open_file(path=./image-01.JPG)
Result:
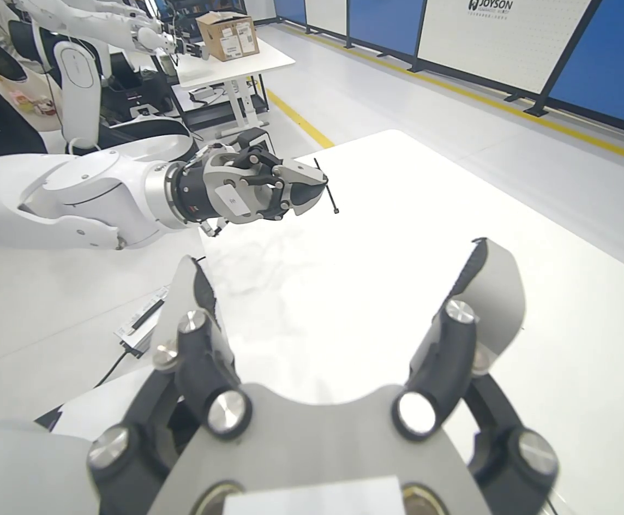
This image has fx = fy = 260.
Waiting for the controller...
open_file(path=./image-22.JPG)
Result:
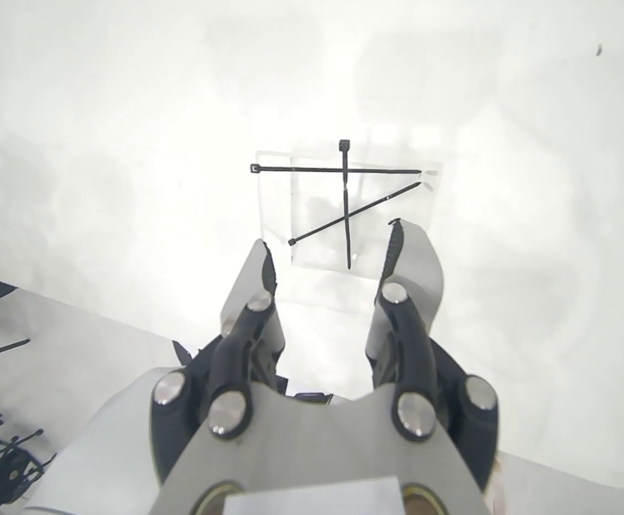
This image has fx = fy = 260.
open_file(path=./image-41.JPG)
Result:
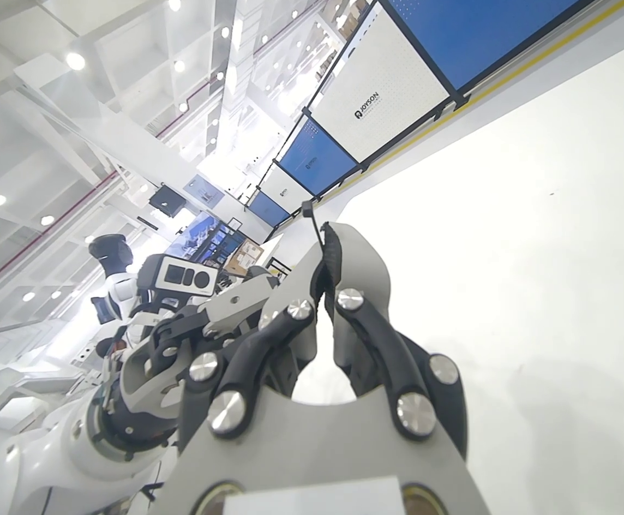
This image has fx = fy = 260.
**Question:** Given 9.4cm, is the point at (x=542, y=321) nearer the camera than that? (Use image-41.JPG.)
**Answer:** no

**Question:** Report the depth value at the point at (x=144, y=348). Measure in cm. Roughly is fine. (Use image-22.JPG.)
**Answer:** approximately 167cm

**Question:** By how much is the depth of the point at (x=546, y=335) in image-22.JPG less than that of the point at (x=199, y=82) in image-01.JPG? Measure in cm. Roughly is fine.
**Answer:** 102cm

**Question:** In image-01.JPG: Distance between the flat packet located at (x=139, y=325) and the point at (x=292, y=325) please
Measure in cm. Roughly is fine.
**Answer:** approximately 98cm

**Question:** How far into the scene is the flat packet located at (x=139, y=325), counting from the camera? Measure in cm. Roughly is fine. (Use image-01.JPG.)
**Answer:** approximately 105cm

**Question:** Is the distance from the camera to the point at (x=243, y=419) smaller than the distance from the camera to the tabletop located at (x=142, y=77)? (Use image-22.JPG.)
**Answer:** yes

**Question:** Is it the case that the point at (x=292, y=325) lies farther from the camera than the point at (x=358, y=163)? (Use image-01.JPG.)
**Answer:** no

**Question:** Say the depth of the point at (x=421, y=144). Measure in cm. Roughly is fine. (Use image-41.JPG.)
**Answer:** approximately 214cm

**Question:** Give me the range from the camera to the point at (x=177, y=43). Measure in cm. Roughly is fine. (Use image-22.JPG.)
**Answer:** approximately 15cm

